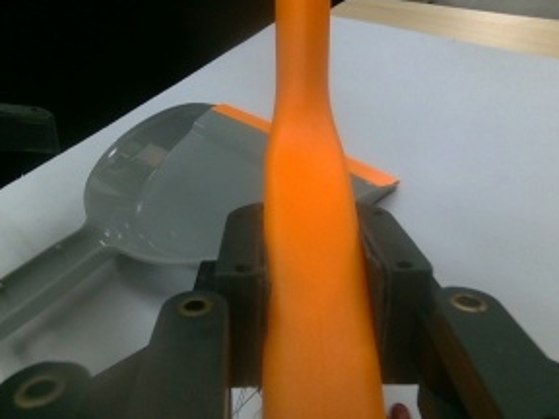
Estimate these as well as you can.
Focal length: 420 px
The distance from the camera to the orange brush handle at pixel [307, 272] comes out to 72 millimeters.
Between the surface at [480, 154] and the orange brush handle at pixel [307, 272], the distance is 225 millimeters.
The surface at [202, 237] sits 256 millimeters from the camera.
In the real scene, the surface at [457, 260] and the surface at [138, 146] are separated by 228 millimeters, point to point.
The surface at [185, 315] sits 67 millimeters from the camera.
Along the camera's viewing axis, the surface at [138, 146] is 310 millimeters out.
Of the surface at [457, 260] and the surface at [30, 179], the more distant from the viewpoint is the surface at [30, 179].
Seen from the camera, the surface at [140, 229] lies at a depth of 267 millimeters.
